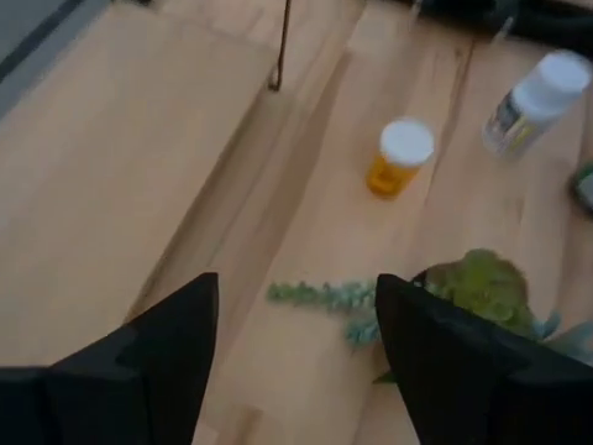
Measured sideways from the fingers, the position of the cap at pixel column 407, row 136 is 10.8 centimeters to the right.
The up/down move of the end effector in its own frame that lines it up with the cap at pixel column 407, row 136 is 1.1 centimeters up.
To aim the arm at the white bottle, jog it 23.2 centimeters to the right and 4.5 centimeters up.
The fingertips would come level with the white bottle after a forward move of 27.2 centimeters.
The remaining forward travel before the fingers are even with the cap at pixel column 407, row 136 is 25.1 centimeters.
